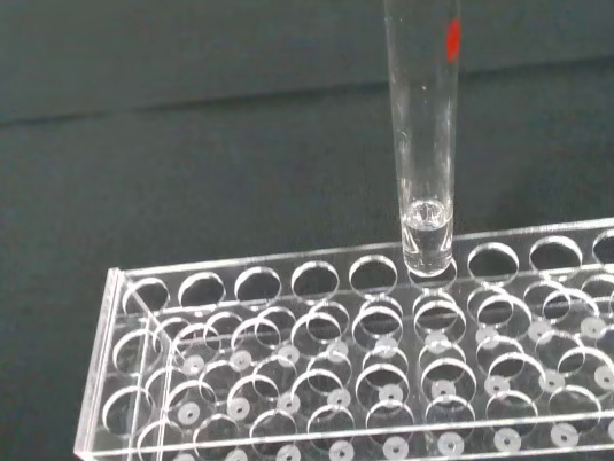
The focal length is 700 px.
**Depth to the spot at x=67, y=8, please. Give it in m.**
About 0.560 m

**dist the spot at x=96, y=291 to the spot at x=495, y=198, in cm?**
About 22.5 cm

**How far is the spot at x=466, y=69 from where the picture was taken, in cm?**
About 44.2 cm

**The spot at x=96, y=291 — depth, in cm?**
About 39.3 cm

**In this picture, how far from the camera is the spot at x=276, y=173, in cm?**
About 42.0 cm

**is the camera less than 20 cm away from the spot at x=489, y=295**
No

